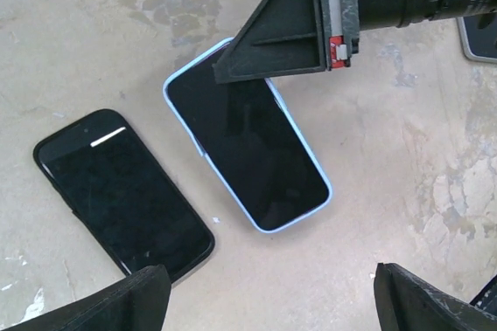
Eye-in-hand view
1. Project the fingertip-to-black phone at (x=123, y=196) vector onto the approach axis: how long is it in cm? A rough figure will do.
13 cm.
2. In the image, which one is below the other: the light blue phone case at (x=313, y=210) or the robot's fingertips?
The robot's fingertips.
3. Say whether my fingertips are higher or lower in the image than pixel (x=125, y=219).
Lower.
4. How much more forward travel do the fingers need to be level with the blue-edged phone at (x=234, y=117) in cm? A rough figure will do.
16 cm.
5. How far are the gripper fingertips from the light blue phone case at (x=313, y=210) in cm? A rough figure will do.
18 cm.
